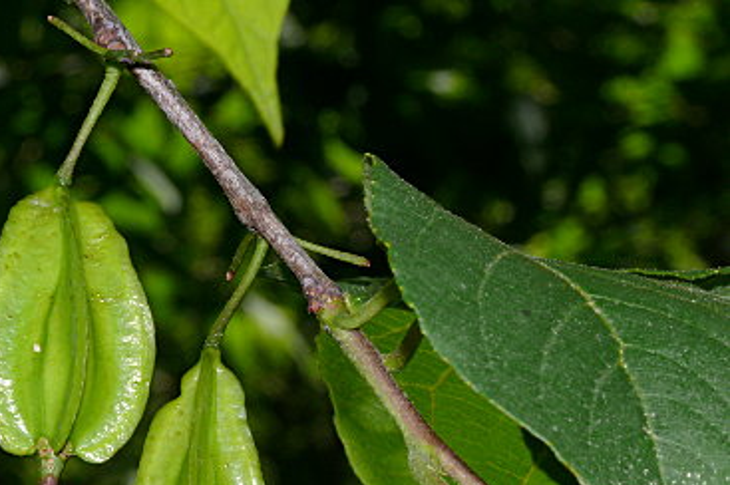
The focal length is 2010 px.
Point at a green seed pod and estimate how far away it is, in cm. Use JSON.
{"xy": [62, 332], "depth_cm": 28.1}
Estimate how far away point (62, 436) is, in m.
0.278
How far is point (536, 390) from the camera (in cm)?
23.7
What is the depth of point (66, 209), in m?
0.284
